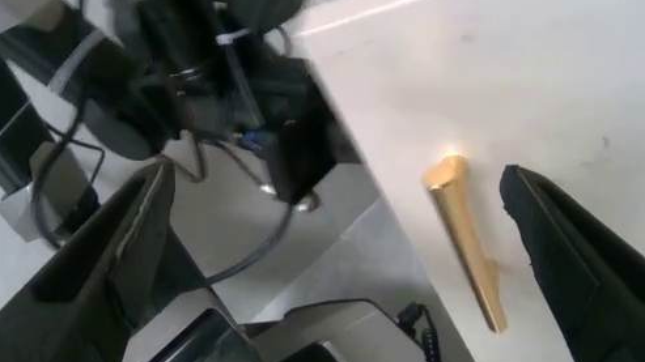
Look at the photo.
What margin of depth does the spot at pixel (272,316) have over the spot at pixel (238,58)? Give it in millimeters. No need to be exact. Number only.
743
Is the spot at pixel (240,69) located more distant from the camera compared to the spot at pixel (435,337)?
No
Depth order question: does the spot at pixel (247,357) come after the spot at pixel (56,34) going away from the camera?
Yes
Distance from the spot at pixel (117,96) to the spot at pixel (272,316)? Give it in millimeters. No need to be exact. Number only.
769
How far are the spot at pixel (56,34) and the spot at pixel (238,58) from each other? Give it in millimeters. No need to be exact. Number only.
162
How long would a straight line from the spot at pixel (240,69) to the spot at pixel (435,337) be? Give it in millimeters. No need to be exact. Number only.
709
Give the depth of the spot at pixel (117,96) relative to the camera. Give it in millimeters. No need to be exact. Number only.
338
